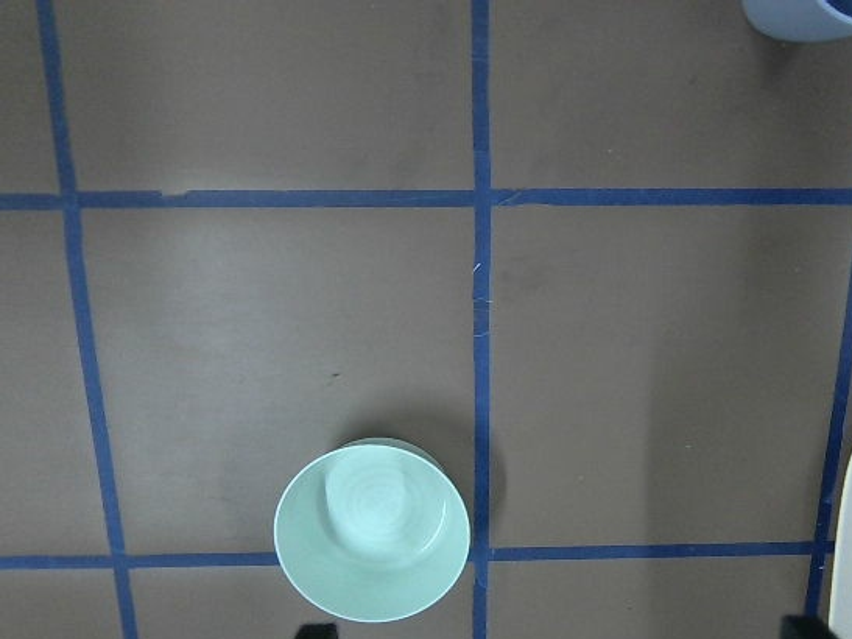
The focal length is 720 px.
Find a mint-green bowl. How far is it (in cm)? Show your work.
Location: (371, 529)
Endpoints: (335, 451), (407, 616)
Size in pixels = √((407 - 335)² + (616 - 451)²) = 180 px
Actual size ≈ 11.5 cm
Distance = focal length × actual size / size in pixels = 720 × 11.5 / 180 = 46.0 cm
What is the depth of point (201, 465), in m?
0.471
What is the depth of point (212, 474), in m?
0.473
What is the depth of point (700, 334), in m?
0.460
